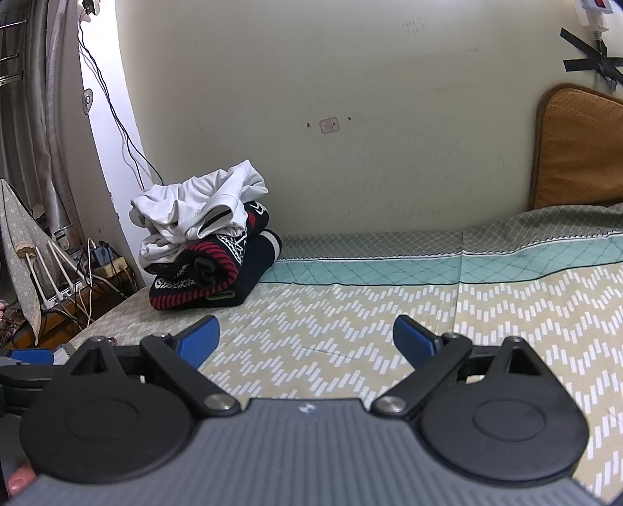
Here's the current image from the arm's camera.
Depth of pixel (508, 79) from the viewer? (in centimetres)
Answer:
Approximately 29.3 cm
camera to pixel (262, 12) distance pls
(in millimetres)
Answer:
Approximately 418 mm
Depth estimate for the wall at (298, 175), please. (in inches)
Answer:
Approximately 21.5 in
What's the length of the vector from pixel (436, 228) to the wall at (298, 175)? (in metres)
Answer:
Approximately 0.272 m
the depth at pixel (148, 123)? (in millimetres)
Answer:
Approximately 698 mm
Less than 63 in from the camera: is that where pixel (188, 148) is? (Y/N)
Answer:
Y
